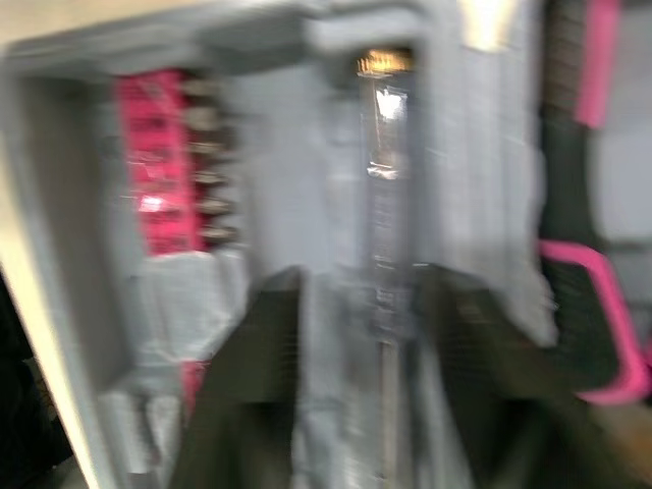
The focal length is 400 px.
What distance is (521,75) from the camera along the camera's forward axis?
3.62 inches

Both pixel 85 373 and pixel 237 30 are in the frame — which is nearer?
pixel 237 30

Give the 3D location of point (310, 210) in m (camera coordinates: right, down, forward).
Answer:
(-0.005, -0.009, 0.112)

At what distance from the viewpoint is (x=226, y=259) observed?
11.1 cm

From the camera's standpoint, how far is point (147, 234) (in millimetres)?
112

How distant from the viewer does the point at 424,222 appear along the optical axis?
4.03 inches

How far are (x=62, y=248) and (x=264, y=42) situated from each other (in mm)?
82

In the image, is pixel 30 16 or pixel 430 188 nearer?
pixel 430 188

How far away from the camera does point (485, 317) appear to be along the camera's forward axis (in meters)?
0.07

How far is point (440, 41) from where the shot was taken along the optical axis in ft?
0.29

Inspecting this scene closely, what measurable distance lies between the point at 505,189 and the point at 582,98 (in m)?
0.03

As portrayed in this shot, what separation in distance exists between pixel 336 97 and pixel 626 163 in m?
0.07

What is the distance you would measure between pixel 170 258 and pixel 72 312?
3.7cm

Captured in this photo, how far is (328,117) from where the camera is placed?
10.5cm

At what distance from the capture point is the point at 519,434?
0.195 ft

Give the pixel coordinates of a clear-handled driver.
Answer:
(382,194)

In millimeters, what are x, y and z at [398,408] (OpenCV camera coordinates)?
(20, 48, 114)

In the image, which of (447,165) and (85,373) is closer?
(447,165)
